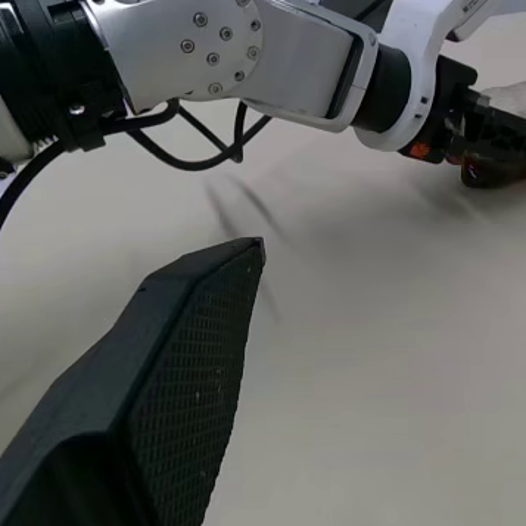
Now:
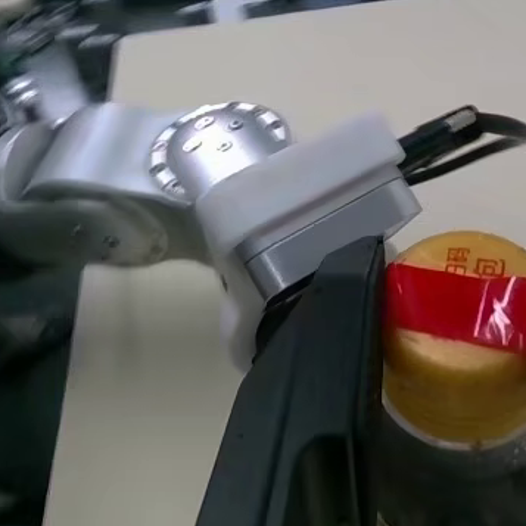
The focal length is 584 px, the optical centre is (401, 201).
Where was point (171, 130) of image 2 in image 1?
moved
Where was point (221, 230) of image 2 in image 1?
moved
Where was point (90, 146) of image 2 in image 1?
moved
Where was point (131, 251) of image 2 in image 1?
moved
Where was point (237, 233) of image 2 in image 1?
moved
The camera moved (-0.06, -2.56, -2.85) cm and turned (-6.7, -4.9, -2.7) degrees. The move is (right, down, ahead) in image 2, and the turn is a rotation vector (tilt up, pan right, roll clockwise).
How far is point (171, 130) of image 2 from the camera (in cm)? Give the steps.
Match in image 1: it moved, so can't triangulate
Depth by eye ~ 21.8 cm
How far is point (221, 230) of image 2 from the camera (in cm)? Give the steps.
Match in image 1: it moved, so can't triangulate
Depth by eye ~ 13.9 cm
